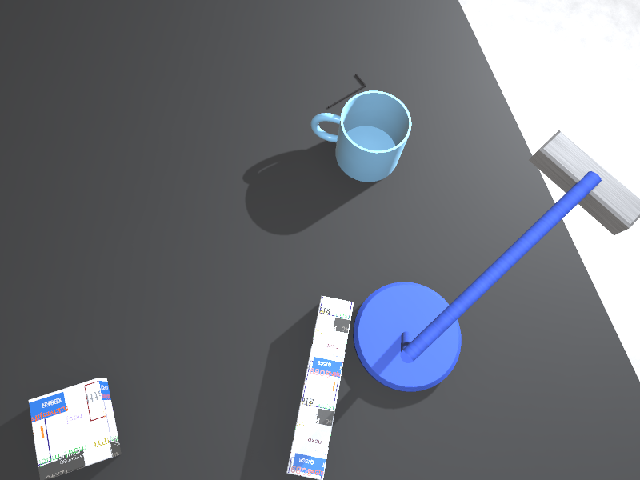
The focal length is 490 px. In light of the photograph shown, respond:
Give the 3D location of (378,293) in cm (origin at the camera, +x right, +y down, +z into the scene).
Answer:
(7.0, 6.4, 58.8)

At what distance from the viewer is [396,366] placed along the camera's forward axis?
0.562 metres

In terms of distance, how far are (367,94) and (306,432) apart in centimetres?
40.1

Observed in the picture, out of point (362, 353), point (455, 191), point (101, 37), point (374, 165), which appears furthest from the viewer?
point (101, 37)

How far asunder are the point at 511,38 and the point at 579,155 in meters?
1.519

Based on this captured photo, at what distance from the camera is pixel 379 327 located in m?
0.575

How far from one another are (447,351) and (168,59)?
1.807 feet

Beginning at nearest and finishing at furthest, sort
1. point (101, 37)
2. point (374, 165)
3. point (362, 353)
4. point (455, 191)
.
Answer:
1. point (362, 353)
2. point (374, 165)
3. point (455, 191)
4. point (101, 37)

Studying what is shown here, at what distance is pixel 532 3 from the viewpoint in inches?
68.58

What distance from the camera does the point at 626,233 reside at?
1.478 meters

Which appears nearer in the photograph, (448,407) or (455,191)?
(448,407)

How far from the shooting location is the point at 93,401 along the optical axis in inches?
20.70

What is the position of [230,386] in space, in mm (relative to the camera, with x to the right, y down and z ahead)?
(-103, 170, 563)

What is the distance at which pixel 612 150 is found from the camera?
5.138ft

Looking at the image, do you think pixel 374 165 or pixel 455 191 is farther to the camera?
pixel 455 191

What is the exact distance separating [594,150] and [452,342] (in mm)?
1293

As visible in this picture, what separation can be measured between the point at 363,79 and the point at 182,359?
454mm

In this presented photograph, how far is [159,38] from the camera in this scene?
710mm

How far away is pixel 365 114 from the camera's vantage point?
0.647 metres

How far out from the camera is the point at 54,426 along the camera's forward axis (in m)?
0.516

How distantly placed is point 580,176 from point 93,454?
0.535 m

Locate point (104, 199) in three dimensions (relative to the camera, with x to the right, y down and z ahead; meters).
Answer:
(-0.278, -0.052, 0.628)

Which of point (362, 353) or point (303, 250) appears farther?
point (303, 250)
